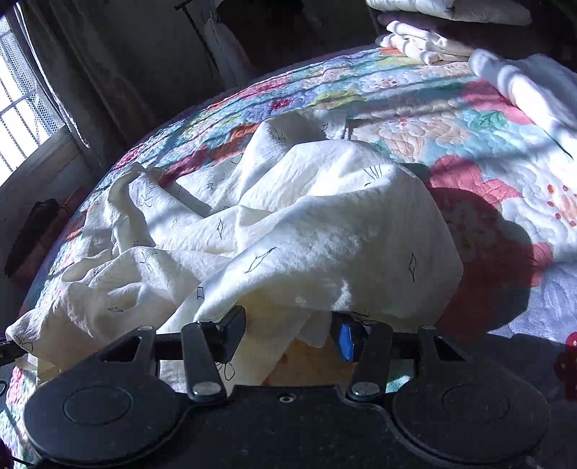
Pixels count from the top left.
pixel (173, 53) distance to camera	1043 mm.
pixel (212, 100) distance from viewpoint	863 mm.
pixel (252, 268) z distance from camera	114 mm.
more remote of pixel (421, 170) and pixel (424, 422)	Pixel (421, 170).
